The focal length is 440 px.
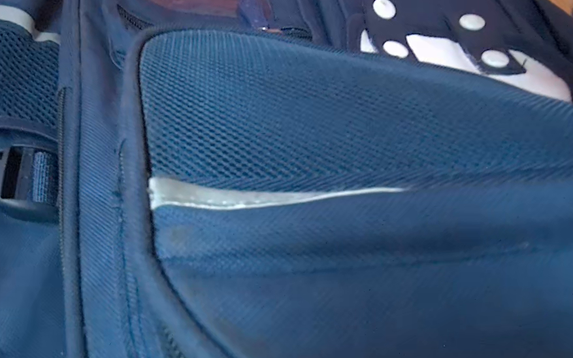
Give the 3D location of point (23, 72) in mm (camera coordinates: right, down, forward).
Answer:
(-137, -53, 209)

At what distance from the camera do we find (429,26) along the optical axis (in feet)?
0.967

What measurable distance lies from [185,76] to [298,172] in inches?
1.94

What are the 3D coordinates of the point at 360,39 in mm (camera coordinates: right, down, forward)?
(39, -74, 273)

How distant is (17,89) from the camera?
20.5 cm

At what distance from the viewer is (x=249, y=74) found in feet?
0.492

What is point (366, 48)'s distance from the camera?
0.886 ft

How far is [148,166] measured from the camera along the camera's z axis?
0.122m

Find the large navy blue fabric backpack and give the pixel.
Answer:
(429, 269)

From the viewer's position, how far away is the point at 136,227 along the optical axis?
0.109 metres

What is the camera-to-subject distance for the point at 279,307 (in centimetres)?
10.7

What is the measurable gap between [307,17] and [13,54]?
0.565 feet

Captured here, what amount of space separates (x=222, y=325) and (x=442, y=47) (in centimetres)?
23.8

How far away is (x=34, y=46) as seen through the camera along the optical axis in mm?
216
